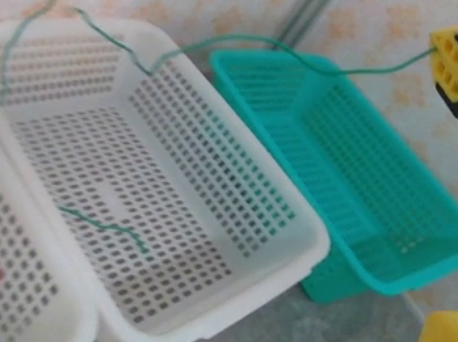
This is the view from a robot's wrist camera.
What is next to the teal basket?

A white plastic basket is next to it.

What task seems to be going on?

The gripper seems to be handling a cord over some plastic baskets, though the exact goal isn't clear.

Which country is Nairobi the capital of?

Nairobi is the capital of Kenya.

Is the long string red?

No, it's green.

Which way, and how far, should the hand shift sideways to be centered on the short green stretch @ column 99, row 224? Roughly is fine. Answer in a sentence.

The side-to-side move that centers the gripper on the short green stretch @ column 99, row 224 is 7 cm to the left.

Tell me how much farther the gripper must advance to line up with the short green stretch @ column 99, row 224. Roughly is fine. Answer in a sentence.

Looking down the gripper's axis, the fingertips are behind the short green stretch @ column 99, row 224 by 36 cm.

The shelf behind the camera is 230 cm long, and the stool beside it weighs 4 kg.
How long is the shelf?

The shelf is 230 cm long.

